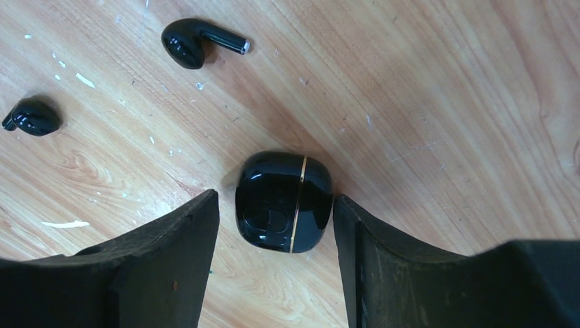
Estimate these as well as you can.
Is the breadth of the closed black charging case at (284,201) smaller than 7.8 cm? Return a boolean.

True

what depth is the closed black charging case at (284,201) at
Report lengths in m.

Depth: 0.129 m.

